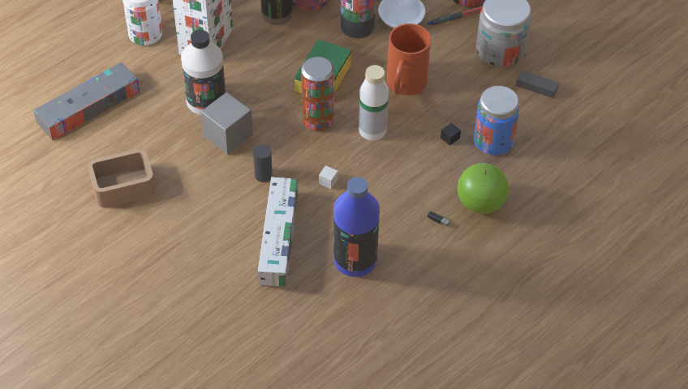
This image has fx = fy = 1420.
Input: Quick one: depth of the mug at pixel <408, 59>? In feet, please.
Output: 7.7 ft
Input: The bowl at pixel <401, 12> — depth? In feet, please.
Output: 8.3 ft
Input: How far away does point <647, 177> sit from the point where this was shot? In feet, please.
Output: 7.6 ft
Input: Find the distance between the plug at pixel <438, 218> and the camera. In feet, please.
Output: 7.4 ft
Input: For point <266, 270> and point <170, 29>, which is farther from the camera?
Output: point <170, 29>
